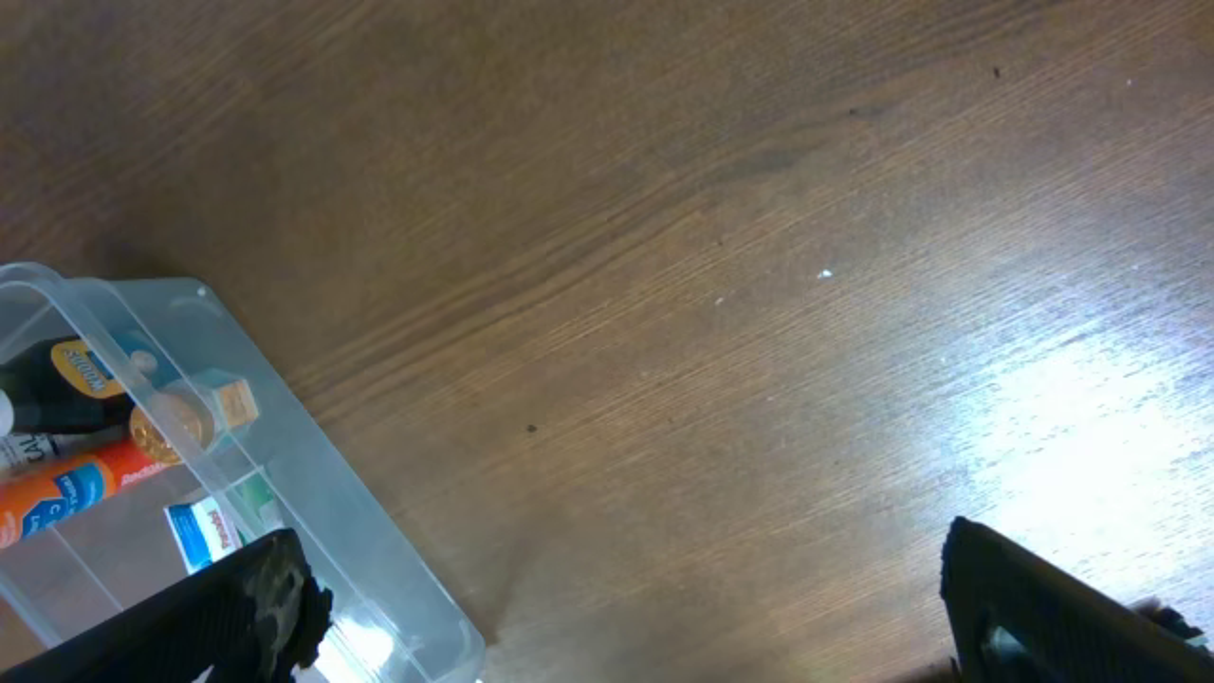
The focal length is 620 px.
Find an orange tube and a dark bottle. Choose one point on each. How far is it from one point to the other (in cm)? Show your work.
Orange tube: pixel (82, 480), depth: about 30.0 cm
Dark bottle: pixel (65, 397), depth: about 30.6 cm
Difference across the image: about 4.3 cm
Depth difference = 30.6 - 30.0 = 0.6 cm
Straight-line distance = sqrt(difference across the image^2 + depth difference^2) = sqrt(4.3^2 + 0.6^2) = 4.3 cm
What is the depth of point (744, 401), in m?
0.34
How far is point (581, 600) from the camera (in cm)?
37.5
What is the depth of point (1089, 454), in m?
0.33
